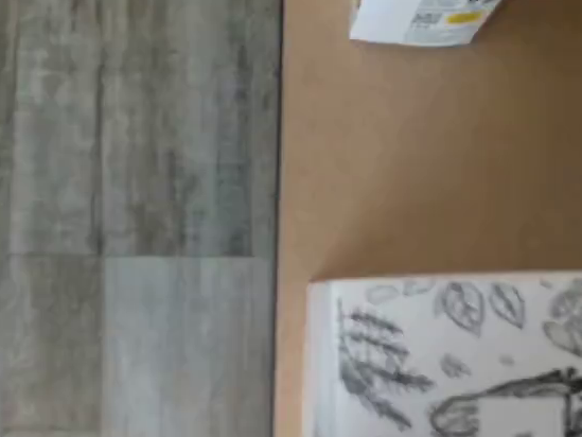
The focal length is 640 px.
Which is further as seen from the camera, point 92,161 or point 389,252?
point 92,161

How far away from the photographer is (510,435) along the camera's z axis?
11.1cm

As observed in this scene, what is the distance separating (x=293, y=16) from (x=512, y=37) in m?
0.11

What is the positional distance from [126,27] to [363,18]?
0.17 meters

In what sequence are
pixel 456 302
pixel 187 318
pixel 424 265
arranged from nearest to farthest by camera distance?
pixel 456 302
pixel 424 265
pixel 187 318

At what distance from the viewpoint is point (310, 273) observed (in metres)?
0.30

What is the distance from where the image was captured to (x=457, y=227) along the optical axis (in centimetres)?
29.8

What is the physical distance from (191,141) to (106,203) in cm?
6.0

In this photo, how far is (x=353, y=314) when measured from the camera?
0.12m

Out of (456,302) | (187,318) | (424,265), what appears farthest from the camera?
(187,318)

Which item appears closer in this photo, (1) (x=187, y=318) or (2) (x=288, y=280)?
(2) (x=288, y=280)

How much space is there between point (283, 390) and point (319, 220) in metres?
0.08

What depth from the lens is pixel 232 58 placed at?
0.38 metres

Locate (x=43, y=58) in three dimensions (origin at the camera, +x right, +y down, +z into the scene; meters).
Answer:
(-0.142, -0.092, 0.380)

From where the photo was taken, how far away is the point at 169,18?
38.4 cm

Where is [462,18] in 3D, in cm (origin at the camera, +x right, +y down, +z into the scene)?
(7.3, -8.5, 27.3)

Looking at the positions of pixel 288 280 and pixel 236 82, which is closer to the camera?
pixel 288 280

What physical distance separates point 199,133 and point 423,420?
0.947ft

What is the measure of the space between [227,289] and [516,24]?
0.677 ft

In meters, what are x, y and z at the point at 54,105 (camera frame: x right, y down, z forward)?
(-0.136, -0.065, 0.377)

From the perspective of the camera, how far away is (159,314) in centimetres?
36.5

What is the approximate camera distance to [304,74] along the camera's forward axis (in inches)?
12.03

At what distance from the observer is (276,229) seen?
36.6 cm
